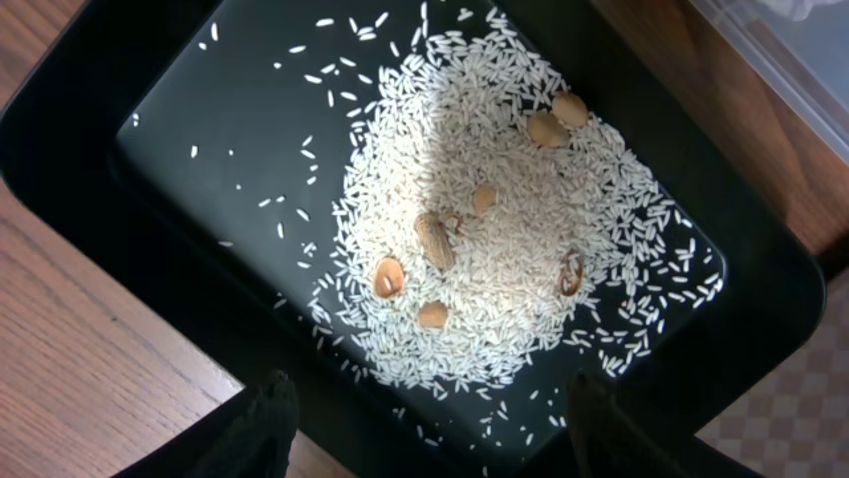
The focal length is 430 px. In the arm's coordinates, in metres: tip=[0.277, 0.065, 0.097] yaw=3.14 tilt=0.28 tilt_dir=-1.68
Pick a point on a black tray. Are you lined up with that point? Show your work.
Black tray: pixel (72, 178)
Spot straight below the gripper: (418, 273)
Offset right in the image ≈ -0.139 m
Offset up in the image ≈ 0.043 m
Image right, in the arm's axes = (cos(yaw), sin(yaw)) = (cos(3.14), sin(3.14)) = (-1.000, 0.002)
Image up, in the arm's axes = (-sin(yaw), cos(yaw)) = (-0.002, -1.000)
Move = offset right × image right + offset up × image up = -0.139 × (-1.000, 0.002) + 0.043 × (-0.002, -1.000) = (0.139, -0.043) m
Target = tip + move = (0.277, 0.065) + (0.139, -0.043) = (0.416, 0.022) m
Distance to move = √(0.139² + (-0.043)²) = 0.145 m
Lined up (within 0.02 m)? 0.145 ≥ 0.02, so no
